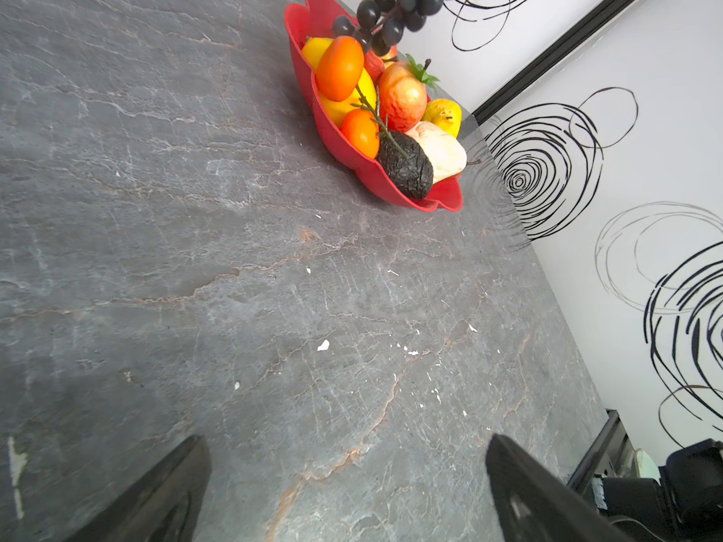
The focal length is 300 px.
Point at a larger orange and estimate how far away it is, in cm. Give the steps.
Location: (341, 64)
Endpoints: (320, 59), (360, 77)
Apparent size = sqrt((360 - 320)**2 + (77 - 59)**2) = 44 px
Real size ~ 3.3 cm
Distance = focal length * real size / apparent size = 300 * 3.3 / 44 = 22.5 cm
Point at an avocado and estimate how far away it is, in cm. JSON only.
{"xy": [411, 172], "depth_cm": 29.4}
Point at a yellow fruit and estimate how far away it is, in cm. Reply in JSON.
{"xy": [441, 111], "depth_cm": 35.1}
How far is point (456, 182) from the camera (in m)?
0.37
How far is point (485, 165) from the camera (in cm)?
68.5
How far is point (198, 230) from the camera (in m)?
0.18
